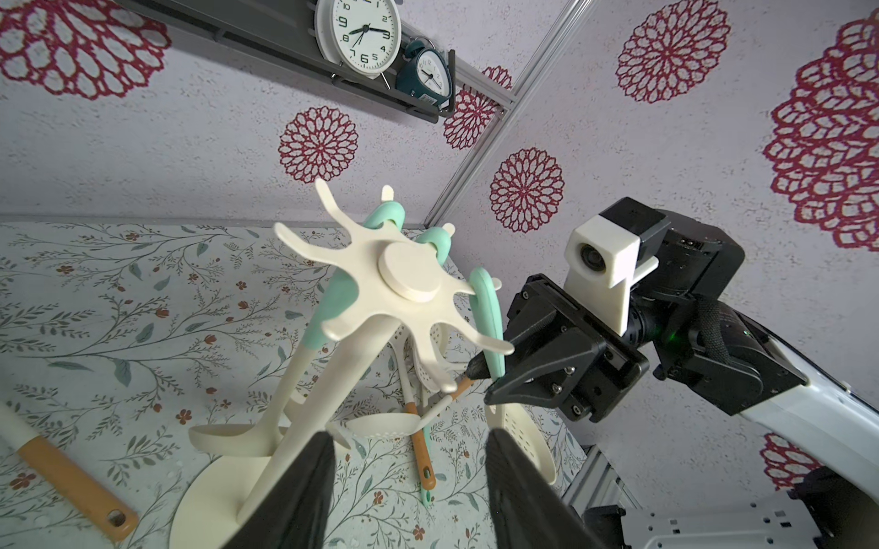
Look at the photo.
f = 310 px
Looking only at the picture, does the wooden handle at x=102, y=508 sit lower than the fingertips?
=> Yes.
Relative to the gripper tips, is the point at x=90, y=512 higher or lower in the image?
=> In the image, the point at x=90, y=512 appears lower than the gripper tips.
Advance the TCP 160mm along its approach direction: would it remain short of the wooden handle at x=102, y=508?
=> No.
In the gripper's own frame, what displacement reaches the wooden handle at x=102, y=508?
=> You'd move 30.2cm left, 23.4cm down and 10.4cm forward.
